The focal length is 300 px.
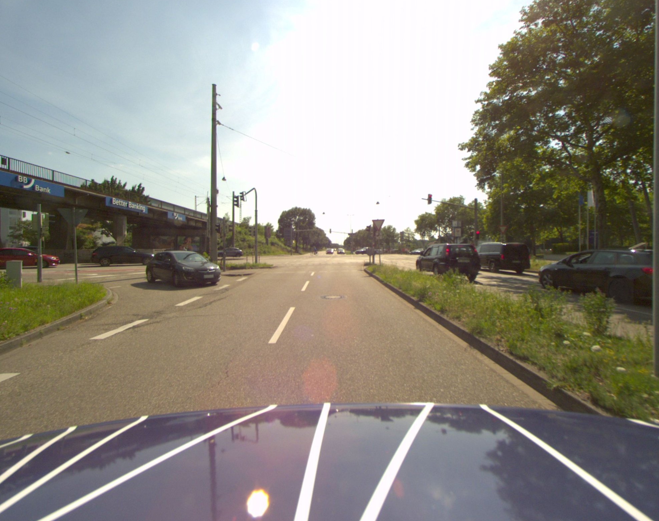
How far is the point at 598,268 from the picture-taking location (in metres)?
9.03

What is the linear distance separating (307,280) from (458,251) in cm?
717

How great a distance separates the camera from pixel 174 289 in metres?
12.2

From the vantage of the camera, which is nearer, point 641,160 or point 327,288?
point 327,288

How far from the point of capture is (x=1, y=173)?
19.2 metres

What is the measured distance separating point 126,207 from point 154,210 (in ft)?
23.7

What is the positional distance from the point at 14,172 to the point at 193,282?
64.9 ft

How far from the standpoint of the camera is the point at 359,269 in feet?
72.1

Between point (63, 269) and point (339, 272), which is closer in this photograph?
point (339, 272)

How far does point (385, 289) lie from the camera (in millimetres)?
11276

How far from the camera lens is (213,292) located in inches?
458

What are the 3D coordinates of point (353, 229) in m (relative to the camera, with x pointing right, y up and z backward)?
(5.70, 7.62, -75.61)

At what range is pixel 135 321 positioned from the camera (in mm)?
7321

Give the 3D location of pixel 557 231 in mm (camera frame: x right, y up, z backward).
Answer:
(45036, 5686, -60693)

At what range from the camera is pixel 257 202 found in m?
23.4

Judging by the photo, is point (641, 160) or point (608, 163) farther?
point (641, 160)

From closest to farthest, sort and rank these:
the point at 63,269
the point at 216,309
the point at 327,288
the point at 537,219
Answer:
the point at 216,309 < the point at 327,288 < the point at 63,269 < the point at 537,219

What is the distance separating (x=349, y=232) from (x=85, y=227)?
171 feet

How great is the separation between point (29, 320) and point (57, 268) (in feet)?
73.4

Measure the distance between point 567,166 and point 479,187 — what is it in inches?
205

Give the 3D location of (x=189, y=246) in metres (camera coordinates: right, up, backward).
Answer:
(-23.98, 2.32, -51.72)

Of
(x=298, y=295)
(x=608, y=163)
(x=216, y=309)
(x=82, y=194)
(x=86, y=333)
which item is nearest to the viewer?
(x=86, y=333)

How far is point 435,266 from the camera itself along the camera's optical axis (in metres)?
14.2
